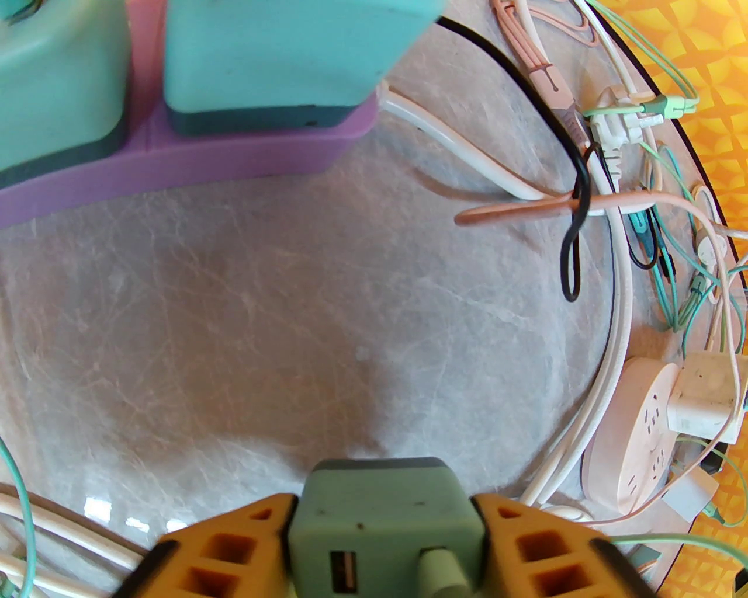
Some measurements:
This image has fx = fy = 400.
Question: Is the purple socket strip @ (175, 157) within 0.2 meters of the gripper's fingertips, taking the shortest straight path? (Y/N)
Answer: Y

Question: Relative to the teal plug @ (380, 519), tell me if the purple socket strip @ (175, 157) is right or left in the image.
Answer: Left

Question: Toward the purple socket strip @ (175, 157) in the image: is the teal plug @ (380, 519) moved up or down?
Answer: Up

